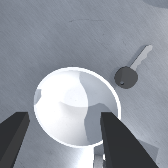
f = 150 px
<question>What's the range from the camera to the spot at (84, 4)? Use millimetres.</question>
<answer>roughly 139 mm</answer>
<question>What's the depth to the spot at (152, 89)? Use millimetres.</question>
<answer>roughly 153 mm</answer>
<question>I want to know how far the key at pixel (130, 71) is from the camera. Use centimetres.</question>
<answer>roughly 14.8 cm</answer>
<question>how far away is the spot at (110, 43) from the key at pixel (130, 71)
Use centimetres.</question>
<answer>roughly 3.4 cm</answer>
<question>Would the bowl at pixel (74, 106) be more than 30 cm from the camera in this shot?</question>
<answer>nope</answer>
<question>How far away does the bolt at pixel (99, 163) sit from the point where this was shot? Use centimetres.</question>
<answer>roughly 17.4 cm</answer>
